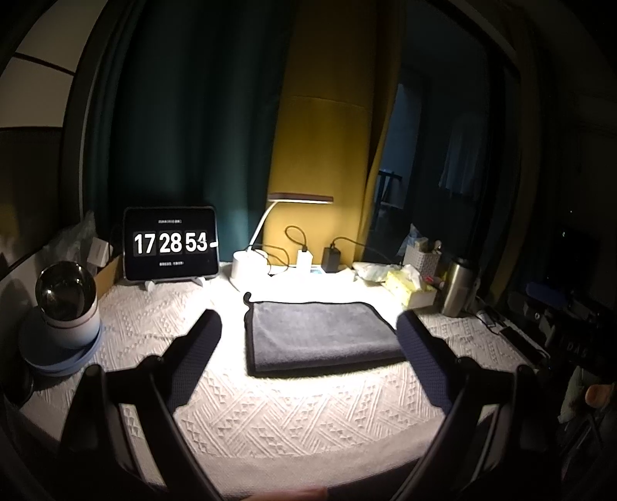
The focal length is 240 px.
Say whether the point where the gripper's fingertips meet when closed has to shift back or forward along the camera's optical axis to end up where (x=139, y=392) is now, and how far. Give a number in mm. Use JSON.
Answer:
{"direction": "back", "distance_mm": 79}

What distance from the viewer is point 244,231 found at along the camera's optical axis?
64.3 centimetres

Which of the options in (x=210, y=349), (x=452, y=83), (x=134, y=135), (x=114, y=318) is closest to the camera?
(x=210, y=349)

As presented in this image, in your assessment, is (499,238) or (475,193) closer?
(499,238)

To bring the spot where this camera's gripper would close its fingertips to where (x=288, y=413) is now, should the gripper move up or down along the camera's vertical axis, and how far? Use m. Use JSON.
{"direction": "down", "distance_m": 0.195}

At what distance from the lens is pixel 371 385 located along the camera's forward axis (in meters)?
0.338

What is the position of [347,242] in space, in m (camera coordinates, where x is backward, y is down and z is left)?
(-0.707, -0.019, -0.121)

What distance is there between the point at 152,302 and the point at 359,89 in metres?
0.713

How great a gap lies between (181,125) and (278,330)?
0.547 metres

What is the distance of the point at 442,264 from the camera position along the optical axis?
2.506 ft

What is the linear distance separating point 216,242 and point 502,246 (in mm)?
1347

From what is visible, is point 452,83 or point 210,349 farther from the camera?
point 452,83

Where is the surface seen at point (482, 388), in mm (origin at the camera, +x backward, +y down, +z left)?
(-52, 46, -58)

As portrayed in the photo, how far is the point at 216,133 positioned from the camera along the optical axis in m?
0.516

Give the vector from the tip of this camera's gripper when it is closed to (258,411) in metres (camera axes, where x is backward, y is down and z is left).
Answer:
(-0.135, 0.190, 0.066)

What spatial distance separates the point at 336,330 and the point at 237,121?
541 mm

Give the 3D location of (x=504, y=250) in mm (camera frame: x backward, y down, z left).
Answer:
(-945, 9, -1059)

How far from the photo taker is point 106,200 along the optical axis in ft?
1.474

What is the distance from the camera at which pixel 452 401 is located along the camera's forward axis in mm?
56

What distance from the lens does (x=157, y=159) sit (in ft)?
1.609

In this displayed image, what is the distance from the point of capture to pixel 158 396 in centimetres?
5.2

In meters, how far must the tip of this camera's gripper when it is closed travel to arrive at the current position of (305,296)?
0.463

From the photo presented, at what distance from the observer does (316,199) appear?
46.6cm

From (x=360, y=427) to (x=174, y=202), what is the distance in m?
0.642

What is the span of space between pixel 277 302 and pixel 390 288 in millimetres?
317

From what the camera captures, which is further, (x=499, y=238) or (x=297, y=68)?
(x=499, y=238)

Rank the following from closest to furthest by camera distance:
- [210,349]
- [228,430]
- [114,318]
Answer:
[210,349]
[228,430]
[114,318]
